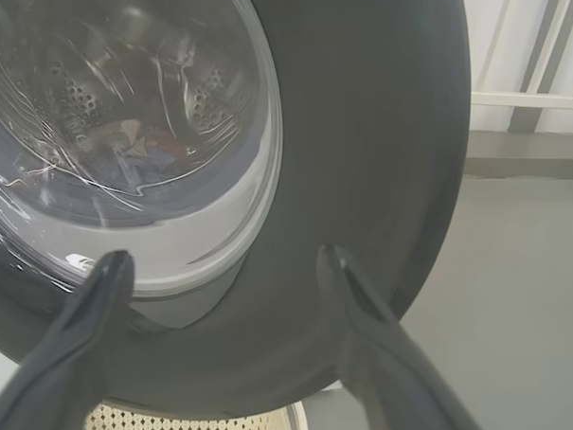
- I want to know how far the spot at pixel (394, 38) is from the spot at pixel (507, 106). Give it in cm. No need to be exact. Return JSON.
- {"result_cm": 156}
- From the camera, how far is the spot at pixel (382, 51)? Give it in cm. No need to be exact. Return JSON.
- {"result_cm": 21}
- Which object has the greater depth, the spot at pixel (406, 229) or the spot at pixel (549, 102)? Return JSON.
- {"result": "spot at pixel (549, 102)"}
